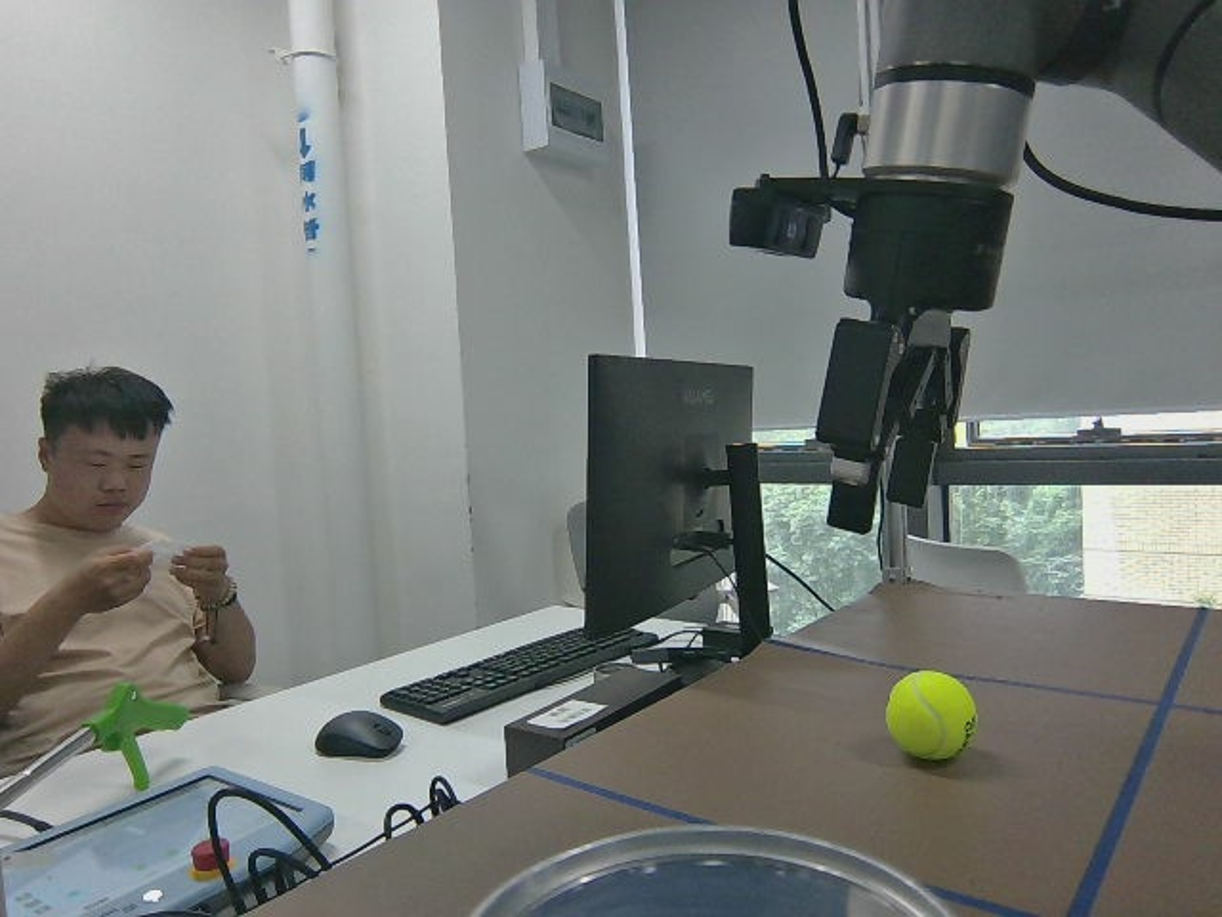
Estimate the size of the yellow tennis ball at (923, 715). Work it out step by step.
Actual span ≈ 6.6 cm
Edges: (886, 715), (976, 715)
Apparent span = 976 - 886 = 90 px
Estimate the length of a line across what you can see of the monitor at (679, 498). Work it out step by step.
Actual span ≈ 31.3 cm
Edges: (677, 605), (682, 362)
Apparent span = √((682 - 677)² + (605 - 362)²) = 243 px
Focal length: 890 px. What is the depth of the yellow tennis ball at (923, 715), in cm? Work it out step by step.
Distance = focal length · actual span / apparent span = 890 · 6.6 / 90 = 65.3 cm
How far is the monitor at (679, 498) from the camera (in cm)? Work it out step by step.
Distance = focal length · actual span / apparent span = 890 · 31.3 / 243 = 114.6 cm
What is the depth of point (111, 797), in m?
0.939
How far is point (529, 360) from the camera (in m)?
2.535
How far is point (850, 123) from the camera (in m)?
0.463
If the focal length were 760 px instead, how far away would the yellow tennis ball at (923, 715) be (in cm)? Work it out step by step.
Distance = focal length · actual span / apparent span = 760 · 6.6 / 90 = 55.7 cm
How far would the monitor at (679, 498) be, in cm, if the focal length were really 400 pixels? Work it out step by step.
Distance = focal length · actual span / apparent span = 400 · 31.3 / 243 = 51.5 cm
